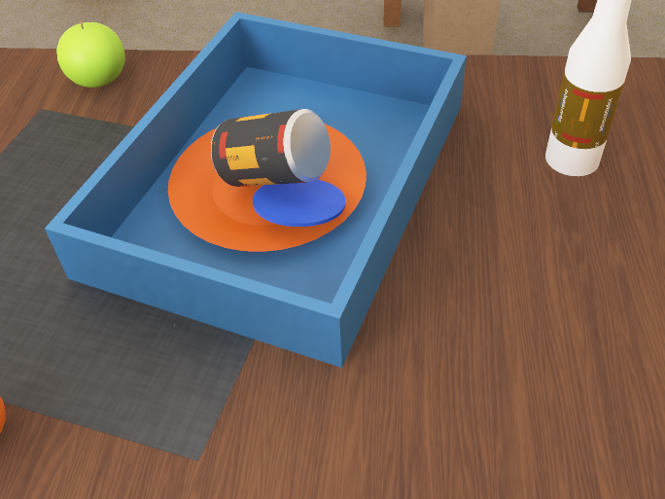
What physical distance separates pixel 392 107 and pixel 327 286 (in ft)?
0.952

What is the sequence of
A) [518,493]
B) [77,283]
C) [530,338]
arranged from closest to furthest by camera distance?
[518,493] → [530,338] → [77,283]

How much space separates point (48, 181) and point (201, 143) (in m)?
0.181

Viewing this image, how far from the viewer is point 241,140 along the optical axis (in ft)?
2.510

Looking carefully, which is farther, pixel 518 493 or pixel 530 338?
pixel 530 338

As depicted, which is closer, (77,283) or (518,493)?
(518,493)

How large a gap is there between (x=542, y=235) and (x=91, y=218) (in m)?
0.462

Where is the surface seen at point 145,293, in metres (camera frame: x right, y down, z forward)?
(-0.180, 0.042, 0.723)

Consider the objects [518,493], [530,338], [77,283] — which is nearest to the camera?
[518,493]

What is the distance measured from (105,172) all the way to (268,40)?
0.305 meters

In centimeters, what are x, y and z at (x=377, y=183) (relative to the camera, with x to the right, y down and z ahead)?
(5.0, -7.4, 83.5)

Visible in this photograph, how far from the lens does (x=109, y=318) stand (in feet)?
2.389

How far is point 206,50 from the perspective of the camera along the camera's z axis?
89.4 centimetres

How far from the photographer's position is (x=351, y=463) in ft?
2.039

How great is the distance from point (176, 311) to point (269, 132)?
198 millimetres

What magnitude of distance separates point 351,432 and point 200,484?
131 millimetres

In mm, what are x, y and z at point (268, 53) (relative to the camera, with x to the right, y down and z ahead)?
(-82, -252, 962)

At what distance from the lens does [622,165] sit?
0.844 meters

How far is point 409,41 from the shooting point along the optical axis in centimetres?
268.0

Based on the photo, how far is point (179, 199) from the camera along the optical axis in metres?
0.809

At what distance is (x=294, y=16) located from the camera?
9.249 ft

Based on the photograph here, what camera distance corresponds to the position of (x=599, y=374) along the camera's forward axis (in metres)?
0.668
